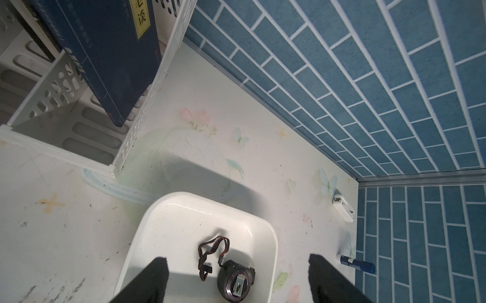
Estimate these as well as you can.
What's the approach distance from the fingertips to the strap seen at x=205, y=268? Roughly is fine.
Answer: 13 centimetres.
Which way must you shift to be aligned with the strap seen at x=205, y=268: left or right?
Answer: Left.
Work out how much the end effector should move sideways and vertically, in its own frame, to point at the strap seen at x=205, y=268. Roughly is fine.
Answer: 6 centimetres left, 20 centimetres down.
